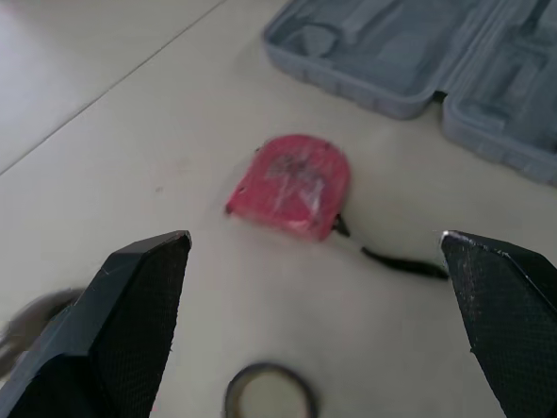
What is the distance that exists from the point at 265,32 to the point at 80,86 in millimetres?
150

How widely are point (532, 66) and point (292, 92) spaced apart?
0.149 meters

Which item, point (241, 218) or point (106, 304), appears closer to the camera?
point (106, 304)

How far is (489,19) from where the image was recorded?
234mm

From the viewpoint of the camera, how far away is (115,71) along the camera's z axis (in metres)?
0.291

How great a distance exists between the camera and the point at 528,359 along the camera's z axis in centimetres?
6.6

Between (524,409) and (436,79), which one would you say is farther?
(436,79)

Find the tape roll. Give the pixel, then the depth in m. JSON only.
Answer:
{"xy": [270, 412], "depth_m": 0.166}

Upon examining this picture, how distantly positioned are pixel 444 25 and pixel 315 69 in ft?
0.317

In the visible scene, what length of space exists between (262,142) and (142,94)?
4.19 inches

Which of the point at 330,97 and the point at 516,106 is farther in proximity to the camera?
the point at 330,97

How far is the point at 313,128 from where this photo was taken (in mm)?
235

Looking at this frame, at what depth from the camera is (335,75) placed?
0.789 ft

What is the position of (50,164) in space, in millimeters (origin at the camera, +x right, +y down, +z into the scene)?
(-159, -31, 258)

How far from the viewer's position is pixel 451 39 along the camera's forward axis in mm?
243

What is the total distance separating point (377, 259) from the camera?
18.9 centimetres

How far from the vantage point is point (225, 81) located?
0.266 metres

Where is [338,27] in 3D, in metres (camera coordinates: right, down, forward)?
(0.044, -0.131, 0.269)
